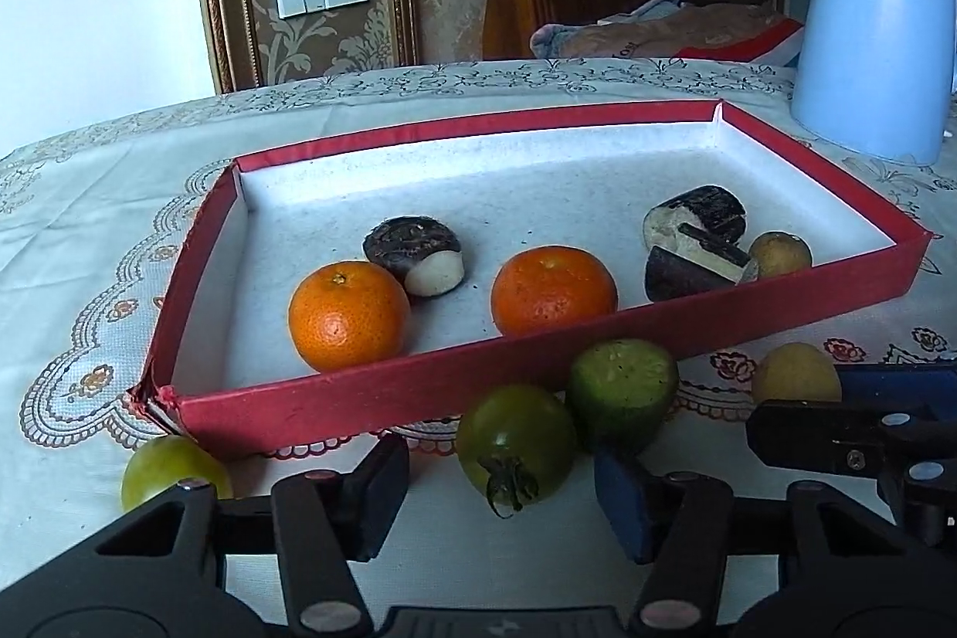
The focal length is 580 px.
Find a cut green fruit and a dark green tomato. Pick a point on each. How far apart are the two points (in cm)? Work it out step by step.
Cut green fruit: at (622, 385), depth ≈ 15.9 cm
Dark green tomato: at (517, 443), depth ≈ 14.7 cm
Difference across the image ≈ 3.3 cm
Depth difference = 15.9 - 14.7 = 1.2 cm
Straight-line distance = sqrt(difference across the image^2 + depth difference^2) = sqrt(3.3^2 + 1.2^2) = 3.5 cm
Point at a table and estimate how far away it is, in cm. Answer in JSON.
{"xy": [7, 335], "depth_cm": 22.4}
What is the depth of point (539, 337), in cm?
17.0
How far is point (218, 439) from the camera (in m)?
0.157
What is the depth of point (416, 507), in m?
0.158
